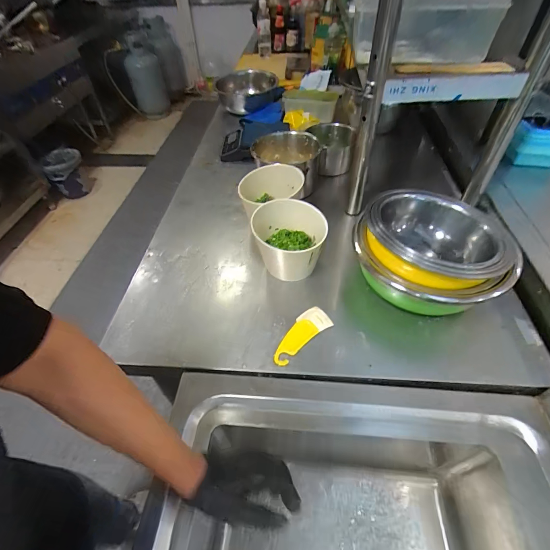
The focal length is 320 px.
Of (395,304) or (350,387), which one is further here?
(395,304)

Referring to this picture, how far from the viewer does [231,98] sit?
1.057m

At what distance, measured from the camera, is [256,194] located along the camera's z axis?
75.5cm

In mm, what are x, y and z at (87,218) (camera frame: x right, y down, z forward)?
(-1224, -373, 2063)

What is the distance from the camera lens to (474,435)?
0.457 m

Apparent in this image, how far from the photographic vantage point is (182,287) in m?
0.640

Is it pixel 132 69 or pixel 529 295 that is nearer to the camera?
pixel 529 295

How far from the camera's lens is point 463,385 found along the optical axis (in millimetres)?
493

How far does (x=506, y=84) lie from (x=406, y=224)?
0.276 meters

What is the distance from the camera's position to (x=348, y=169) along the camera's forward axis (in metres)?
0.898

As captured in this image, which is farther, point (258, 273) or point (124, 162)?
point (124, 162)

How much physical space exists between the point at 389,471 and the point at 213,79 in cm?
272.6

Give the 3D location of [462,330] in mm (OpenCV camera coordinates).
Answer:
(329, 98, 554)

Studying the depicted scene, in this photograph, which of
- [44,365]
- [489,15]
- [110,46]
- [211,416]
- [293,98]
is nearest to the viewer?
[44,365]

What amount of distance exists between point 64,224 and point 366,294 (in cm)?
210.4

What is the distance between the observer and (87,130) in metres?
2.309

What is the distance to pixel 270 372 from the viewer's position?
519 mm

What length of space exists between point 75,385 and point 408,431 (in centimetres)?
43.8

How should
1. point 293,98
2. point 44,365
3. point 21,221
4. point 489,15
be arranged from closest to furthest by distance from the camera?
1. point 44,365
2. point 489,15
3. point 293,98
4. point 21,221

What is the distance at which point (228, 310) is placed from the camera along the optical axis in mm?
592

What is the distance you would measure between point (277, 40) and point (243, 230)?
1110 millimetres

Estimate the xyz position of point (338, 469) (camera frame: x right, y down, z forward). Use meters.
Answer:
(0.122, 0.377, 0.611)

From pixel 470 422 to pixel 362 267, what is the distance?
11.18 inches
